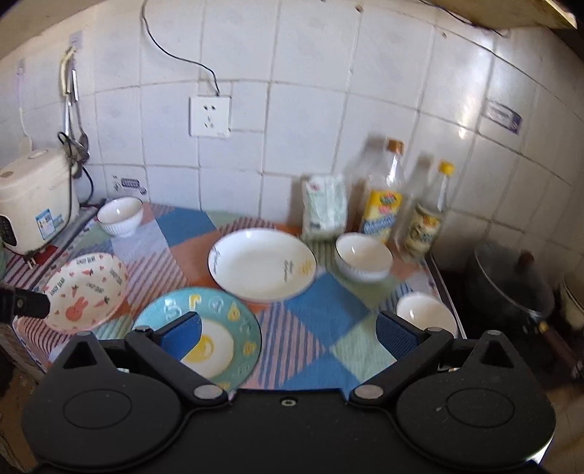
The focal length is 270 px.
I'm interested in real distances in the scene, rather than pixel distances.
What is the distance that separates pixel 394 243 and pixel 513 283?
31.6 centimetres

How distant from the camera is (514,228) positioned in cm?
56.9

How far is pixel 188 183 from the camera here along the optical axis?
0.607 m

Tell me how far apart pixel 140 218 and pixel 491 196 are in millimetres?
848

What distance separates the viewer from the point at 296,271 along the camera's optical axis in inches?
20.91

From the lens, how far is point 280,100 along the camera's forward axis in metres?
0.470

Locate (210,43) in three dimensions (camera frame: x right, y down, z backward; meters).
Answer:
(-0.151, -0.406, -0.398)

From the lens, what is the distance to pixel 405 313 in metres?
0.421

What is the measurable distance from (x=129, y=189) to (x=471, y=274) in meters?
0.864

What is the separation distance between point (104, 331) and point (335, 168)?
0.548m

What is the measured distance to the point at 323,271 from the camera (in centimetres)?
54.0

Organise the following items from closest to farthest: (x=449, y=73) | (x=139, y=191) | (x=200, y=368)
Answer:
(x=200, y=368) → (x=449, y=73) → (x=139, y=191)

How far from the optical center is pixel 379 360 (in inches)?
15.55

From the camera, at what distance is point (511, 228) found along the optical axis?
57.1 cm

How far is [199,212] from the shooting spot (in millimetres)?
645

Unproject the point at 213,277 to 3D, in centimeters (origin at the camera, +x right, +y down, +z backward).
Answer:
(-12.9, 4.3, -46.1)

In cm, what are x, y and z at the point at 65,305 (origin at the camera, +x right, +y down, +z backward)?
(-41.9, 9.9, -37.9)

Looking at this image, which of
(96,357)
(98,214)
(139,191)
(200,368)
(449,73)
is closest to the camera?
(96,357)

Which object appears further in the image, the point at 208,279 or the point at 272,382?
the point at 208,279

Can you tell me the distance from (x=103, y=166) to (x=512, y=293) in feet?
3.377

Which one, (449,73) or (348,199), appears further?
(348,199)

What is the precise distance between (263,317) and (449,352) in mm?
381

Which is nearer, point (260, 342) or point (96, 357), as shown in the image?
point (96, 357)
